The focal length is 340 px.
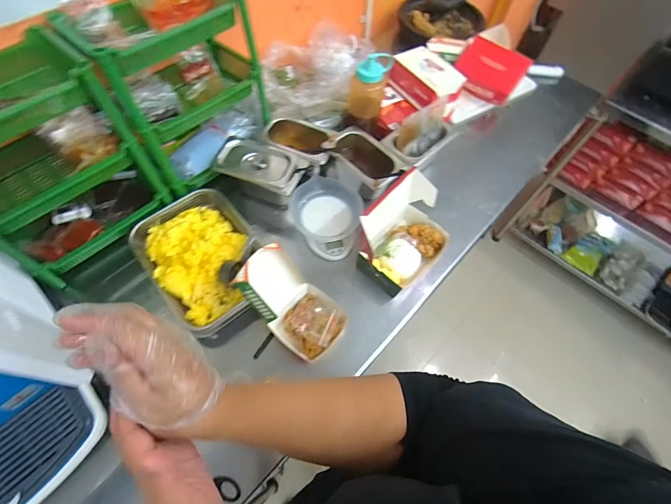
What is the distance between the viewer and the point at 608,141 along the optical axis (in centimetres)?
115.6

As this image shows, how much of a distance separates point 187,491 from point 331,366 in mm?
424

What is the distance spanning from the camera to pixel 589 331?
161.1cm

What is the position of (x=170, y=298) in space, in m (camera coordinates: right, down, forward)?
(-0.315, 0.088, 0.653)

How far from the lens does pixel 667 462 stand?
1.442 metres

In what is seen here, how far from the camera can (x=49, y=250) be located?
70.1 cm

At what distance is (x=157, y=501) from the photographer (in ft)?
0.842

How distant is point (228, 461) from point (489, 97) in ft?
3.791

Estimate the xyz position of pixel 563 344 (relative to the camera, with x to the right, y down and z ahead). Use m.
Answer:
(1.146, 0.464, 1.725)

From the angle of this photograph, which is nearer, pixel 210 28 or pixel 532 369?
pixel 210 28

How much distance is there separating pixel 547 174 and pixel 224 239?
1.359 meters

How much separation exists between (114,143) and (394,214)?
0.582 metres

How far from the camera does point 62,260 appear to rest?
0.682 meters

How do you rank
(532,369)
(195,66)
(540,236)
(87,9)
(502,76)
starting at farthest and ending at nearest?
(532,369)
(540,236)
(502,76)
(195,66)
(87,9)

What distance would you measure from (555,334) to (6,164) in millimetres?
2142

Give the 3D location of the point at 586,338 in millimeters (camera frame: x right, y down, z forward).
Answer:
(1197, 411, 1637)

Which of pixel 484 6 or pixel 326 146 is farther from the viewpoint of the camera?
pixel 484 6

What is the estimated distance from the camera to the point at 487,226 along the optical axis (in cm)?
80.6

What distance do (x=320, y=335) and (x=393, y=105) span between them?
0.640m

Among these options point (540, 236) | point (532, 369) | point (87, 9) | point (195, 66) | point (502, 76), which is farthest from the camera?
point (532, 369)

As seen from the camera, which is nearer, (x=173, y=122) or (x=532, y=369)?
(x=173, y=122)

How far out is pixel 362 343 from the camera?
2.283ft

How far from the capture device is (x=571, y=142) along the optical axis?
1270 millimetres
